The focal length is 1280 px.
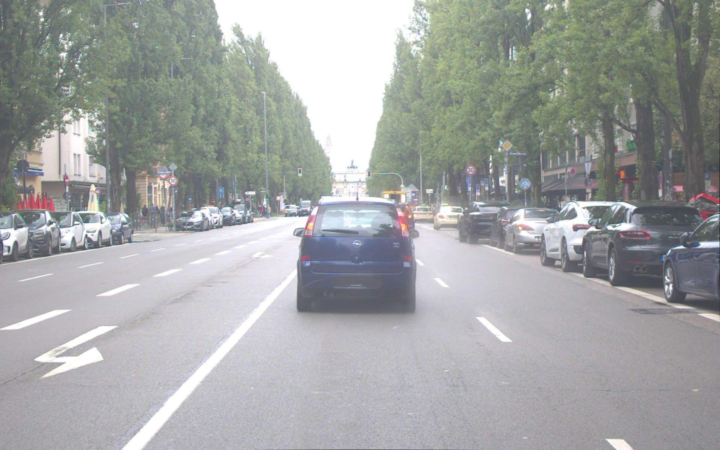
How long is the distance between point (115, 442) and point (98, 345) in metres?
5.78

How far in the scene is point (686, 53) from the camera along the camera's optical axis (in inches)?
1598

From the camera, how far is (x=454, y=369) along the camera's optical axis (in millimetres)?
11930

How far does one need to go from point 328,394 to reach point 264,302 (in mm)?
9133

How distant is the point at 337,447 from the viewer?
8.08 m

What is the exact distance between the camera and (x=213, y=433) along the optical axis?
8.57 metres

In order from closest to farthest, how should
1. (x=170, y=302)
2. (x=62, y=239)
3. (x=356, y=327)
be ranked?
(x=356, y=327) → (x=170, y=302) → (x=62, y=239)

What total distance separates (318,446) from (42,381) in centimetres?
369

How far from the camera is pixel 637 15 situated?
33.4 m

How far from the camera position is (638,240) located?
23231mm

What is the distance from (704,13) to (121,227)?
1137 inches

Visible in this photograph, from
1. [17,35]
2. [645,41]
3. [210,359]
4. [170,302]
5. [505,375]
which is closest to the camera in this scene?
[505,375]

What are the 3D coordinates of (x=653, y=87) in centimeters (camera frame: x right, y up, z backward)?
(887, 396, -3850)

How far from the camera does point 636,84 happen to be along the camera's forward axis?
44.1 m

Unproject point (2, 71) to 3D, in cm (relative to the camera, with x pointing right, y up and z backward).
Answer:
(-1608, 670, -5819)

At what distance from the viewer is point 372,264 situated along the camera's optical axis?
17.0 metres

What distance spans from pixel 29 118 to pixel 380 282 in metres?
43.9

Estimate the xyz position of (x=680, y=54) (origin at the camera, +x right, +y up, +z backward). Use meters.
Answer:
(10.18, 5.21, -40.56)

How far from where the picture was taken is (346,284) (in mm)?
16749

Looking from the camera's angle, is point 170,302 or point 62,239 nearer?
point 170,302

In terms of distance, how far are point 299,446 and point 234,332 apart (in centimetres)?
729

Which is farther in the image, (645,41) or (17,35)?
(17,35)
